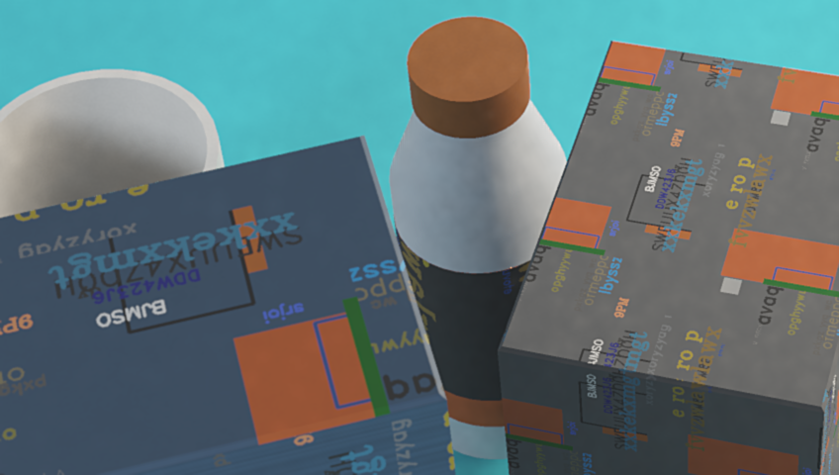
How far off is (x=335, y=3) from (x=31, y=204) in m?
0.170

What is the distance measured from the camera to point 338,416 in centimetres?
33.4

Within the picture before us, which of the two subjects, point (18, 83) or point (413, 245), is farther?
point (18, 83)

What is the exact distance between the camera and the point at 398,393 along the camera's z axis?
0.336 metres

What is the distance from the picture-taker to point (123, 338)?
0.346 meters

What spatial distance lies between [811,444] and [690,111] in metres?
0.087

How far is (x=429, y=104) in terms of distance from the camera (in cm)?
60.4

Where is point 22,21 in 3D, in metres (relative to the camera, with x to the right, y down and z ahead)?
(-0.134, -0.073, 0.831)

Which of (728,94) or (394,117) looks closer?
(728,94)

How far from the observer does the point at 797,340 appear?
0.504m

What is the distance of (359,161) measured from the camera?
0.365m

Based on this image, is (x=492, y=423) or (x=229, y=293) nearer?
(x=229, y=293)

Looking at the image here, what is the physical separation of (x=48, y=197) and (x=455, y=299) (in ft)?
0.420

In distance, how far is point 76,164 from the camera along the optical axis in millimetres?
694

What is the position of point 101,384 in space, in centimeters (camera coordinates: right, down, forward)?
(-4.4, 2.0, 34.1)

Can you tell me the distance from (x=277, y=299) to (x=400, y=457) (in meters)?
0.029

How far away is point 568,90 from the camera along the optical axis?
788mm

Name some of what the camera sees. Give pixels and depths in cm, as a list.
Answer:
- bottle [471, 208]: 62.0 cm
